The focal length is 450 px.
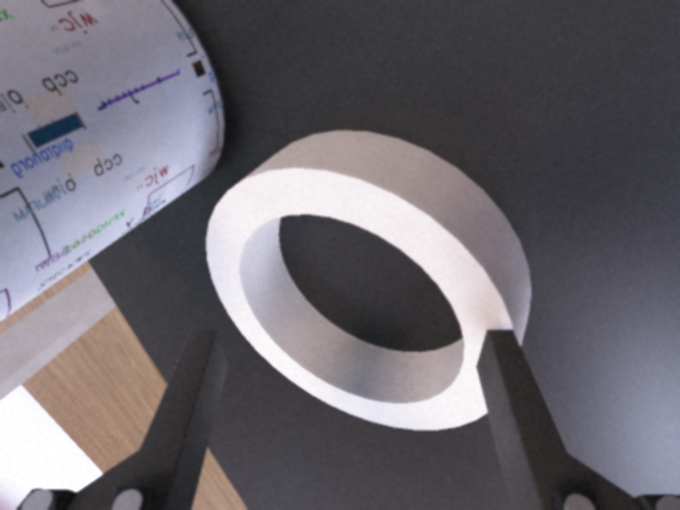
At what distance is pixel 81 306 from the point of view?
125.7cm

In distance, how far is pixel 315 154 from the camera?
0.116 metres

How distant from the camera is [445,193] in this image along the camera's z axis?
0.109m

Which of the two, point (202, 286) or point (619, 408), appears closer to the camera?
point (619, 408)

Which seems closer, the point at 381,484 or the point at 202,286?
the point at 202,286

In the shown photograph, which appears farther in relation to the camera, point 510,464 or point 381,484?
point 381,484

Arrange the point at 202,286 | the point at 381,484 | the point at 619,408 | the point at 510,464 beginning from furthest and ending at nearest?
the point at 381,484 → the point at 202,286 → the point at 619,408 → the point at 510,464

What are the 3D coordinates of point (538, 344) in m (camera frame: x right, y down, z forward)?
(0.062, 0.028, 0.140)

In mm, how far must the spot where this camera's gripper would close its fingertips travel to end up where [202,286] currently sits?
122

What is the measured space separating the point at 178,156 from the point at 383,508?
23.8 centimetres

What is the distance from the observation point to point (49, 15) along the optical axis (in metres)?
0.098

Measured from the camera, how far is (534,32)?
0.303 ft

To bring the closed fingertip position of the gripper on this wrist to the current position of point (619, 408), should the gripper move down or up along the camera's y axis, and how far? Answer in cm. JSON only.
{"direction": "down", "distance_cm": 2.5}

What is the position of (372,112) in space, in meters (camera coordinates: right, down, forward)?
(0.009, -0.038, 0.119)

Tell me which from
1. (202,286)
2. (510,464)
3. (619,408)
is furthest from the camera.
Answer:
(202,286)

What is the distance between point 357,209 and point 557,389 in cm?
9.5

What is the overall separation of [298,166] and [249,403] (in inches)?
7.68

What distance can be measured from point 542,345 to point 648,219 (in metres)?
0.052

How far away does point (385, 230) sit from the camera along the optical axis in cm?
10.9

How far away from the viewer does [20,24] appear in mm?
93

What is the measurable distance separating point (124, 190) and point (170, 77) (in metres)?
0.032

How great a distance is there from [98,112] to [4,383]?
4.089ft

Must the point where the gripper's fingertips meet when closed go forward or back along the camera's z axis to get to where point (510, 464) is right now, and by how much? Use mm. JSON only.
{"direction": "back", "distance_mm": 21}

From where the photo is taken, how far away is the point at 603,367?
0.439ft

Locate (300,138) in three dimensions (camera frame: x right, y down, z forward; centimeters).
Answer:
(-1.2, -3.5, 13.5)

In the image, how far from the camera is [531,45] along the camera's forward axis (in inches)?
3.69

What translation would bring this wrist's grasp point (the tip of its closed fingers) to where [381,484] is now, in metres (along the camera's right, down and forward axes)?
(0.021, 0.104, 0.139)
